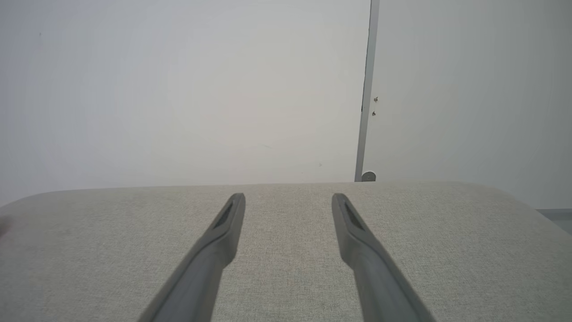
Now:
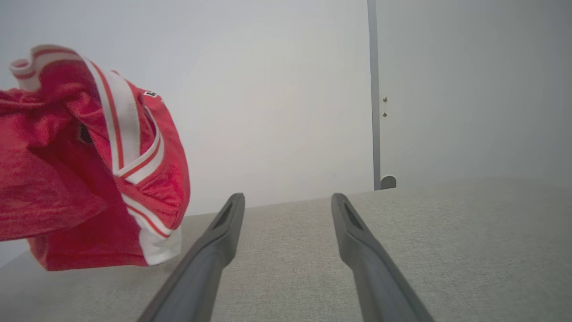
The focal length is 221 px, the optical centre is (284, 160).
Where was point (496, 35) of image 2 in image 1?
[486, 52]
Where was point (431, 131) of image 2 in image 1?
[413, 134]
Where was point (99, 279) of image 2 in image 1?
[90, 231]
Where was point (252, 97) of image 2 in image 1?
[250, 79]
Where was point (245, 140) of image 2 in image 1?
[239, 120]
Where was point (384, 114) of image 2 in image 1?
[373, 113]
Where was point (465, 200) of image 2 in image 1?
[428, 198]
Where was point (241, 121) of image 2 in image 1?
[237, 102]
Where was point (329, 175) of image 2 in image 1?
[314, 164]
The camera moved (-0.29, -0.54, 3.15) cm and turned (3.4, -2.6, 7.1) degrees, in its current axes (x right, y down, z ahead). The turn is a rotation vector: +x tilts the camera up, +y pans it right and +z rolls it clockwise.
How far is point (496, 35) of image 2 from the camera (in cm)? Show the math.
In image 1: (486, 52)
Lens distortion: too large to triangulate
Depth by eye ≈ 46.7 cm
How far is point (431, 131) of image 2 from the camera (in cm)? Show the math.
In image 1: (413, 134)
Lens distortion: small
With the camera's turn undone = (413, 134) rotated by (-3.4, 2.6, -7.1) degrees = (422, 130)
Disparity in x = 422 - 431 = -9 px, too small to triangulate
Depth by eye ≈ 55.6 cm
